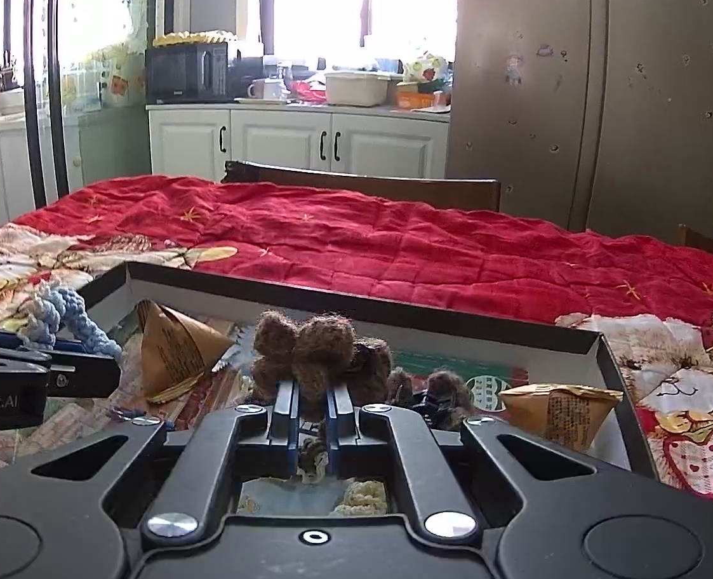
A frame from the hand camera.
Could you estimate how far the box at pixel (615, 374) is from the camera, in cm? about 22 centimetres
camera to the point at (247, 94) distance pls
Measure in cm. about 191 centimetres
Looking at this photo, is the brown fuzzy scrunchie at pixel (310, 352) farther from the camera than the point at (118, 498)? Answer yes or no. yes
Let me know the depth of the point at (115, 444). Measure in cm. about 8 centimetres
